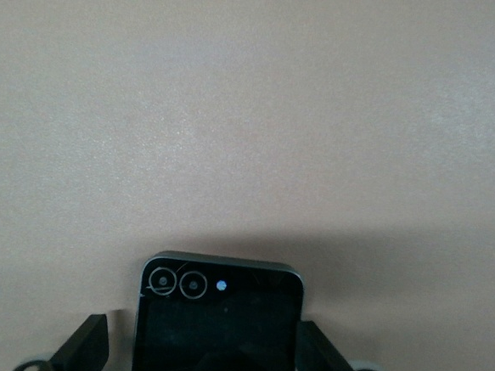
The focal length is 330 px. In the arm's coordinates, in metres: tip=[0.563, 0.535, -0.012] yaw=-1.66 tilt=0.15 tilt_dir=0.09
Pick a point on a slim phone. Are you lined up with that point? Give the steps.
Slim phone: pixel (218, 318)
Where the gripper would land: (207, 324)
Offset right in the picture ≈ 0.007 m
Offset up in the picture ≈ 0.010 m
Picture right, in the arm's axes = (cos(yaw), sin(yaw)) = (cos(-1.66), sin(-1.66)) = (-0.089, -0.996)
Picture up, in the arm's axes = (-sin(yaw), cos(yaw)) = (0.996, -0.089)
Move = offset right · picture right + offset up · picture up = 0.007 · (-0.089, -0.996) + 0.010 · (0.996, -0.089) = (0.009, -0.008) m
Goal = tip + move = (0.563, 0.535) + (0.009, -0.008) = (0.572, 0.527) m
Distance to move = √(0.009² + (-0.008)²) = 0.012 m
Lined up (within 0.02 m)? 0.012 < 0.02, so yes
